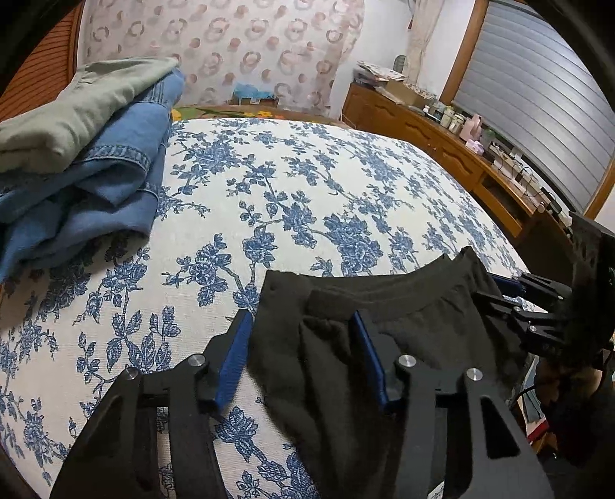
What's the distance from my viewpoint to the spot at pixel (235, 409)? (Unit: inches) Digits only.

3.6

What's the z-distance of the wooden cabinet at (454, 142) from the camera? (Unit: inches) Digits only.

41.9

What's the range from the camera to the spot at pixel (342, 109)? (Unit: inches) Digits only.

72.8

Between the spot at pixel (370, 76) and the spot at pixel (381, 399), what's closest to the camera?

spot at pixel (381, 399)

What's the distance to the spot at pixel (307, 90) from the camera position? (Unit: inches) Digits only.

63.0

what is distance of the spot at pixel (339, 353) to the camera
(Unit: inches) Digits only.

4.5

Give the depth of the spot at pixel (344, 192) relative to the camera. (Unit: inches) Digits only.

9.0

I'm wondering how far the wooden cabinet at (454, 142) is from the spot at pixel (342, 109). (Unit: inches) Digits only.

45.9

